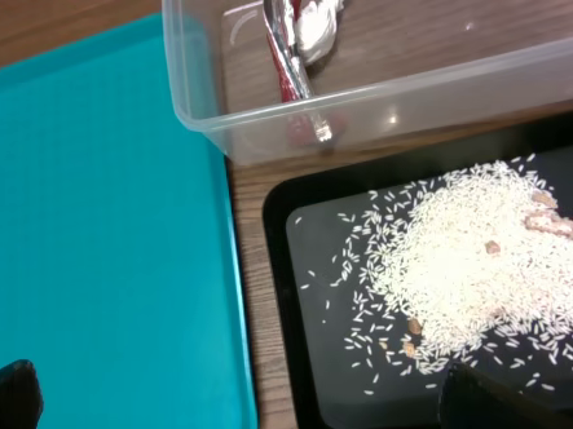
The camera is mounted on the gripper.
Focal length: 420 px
Q1. What 3D move, in the hand's own frame, puts the fingertips on the black tray at column 358, row 427?
A. right by 8.2 centimetres, down by 17.1 centimetres, forward by 13.4 centimetres
B. left by 8.2 centimetres, down by 17.1 centimetres, forward by 13.4 centimetres
C. right by 8.2 centimetres, up by 17.1 centimetres, forward by 13.4 centimetres
D. left by 8.2 centimetres, up by 17.1 centimetres, forward by 13.4 centimetres
A1. A. right by 8.2 centimetres, down by 17.1 centimetres, forward by 13.4 centimetres

Q2. how far is the teal tray at column 88, row 286 off the gripper centerline, left or right?
A. right by 13.3 centimetres
B. left by 13.3 centimetres
A2. B. left by 13.3 centimetres

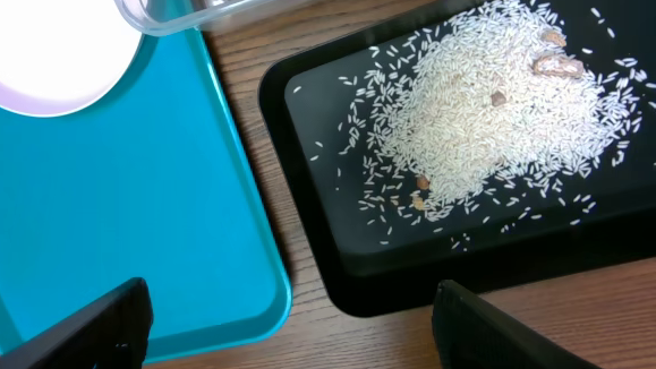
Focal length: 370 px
Q3. how far is the black tray at column 382, row 279 off the gripper centerline, left or right?
A. right by 7.2 centimetres
B. left by 7.2 centimetres
A3. A. right by 7.2 centimetres

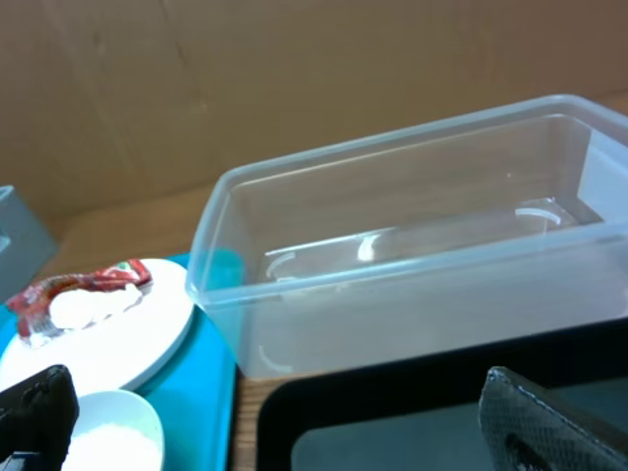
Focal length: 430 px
Q4. how far is the white plate at column 113, row 353 off the gripper centerline, left or right?
A. right by 14.7 centimetres
B. left by 14.7 centimetres
A4. B. left by 14.7 centimetres

